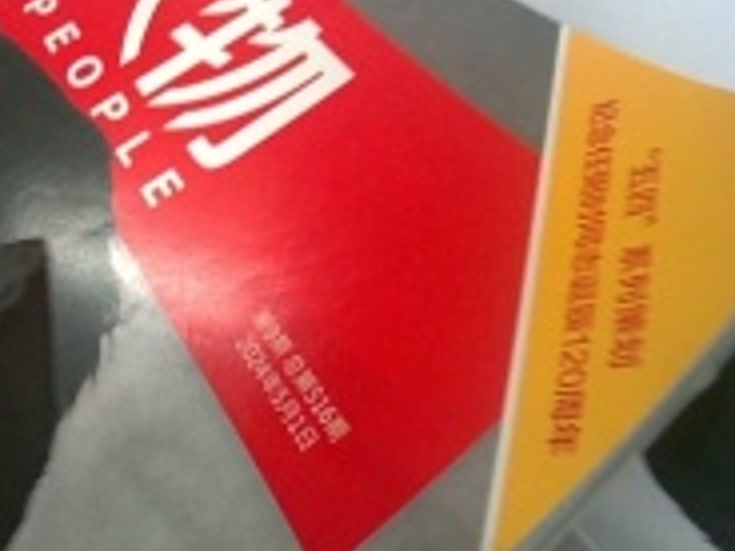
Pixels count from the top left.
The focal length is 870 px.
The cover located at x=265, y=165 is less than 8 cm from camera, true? Nope.
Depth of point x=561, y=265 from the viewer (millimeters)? About 107 mm.
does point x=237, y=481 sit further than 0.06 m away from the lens Yep.
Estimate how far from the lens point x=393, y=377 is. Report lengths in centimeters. 10.6 cm from the camera.
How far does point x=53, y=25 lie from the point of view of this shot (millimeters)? Estimated at 144 mm.
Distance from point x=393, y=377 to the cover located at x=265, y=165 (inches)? Straight line: 1.5 in.
